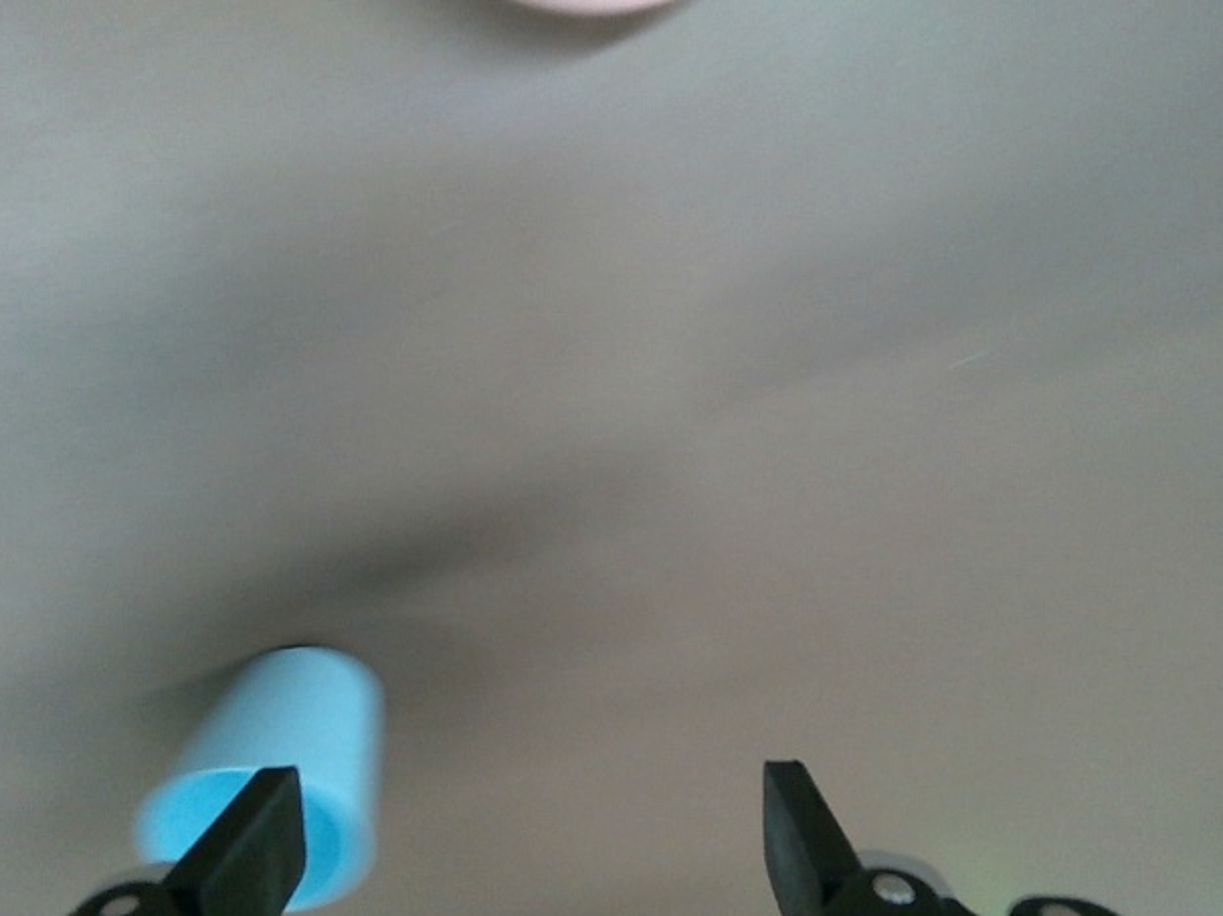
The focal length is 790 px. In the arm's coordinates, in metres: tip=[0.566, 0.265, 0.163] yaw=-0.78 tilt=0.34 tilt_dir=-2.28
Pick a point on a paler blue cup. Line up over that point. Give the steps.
Paler blue cup: pixel (304, 708)
Spot straight below the gripper: (547, 450)
Error right in the image ≈ -0.099 m
Error up in the image ≈ -0.091 m
Image right, in the arm's axes = (cos(yaw), sin(yaw)) = (cos(-0.78), sin(-0.78)) = (0.711, -0.703)
Image up, in the arm's axes = (-sin(yaw), cos(yaw)) = (0.703, 0.711)
Move = error right × image right + error up × image up = -0.099 × (0.711, -0.703) + (-0.091) × (0.703, 0.711) = (-0.134, 0.005) m
Target = tip + move = (0.566, 0.265) + (-0.134, 0.005) = (0.432, 0.270) m
Distance to move = √((-0.134)² + 0.005²) = 0.134 m
Lined up already (within 0.02 m)? 0.134 ≥ 0.02, so no
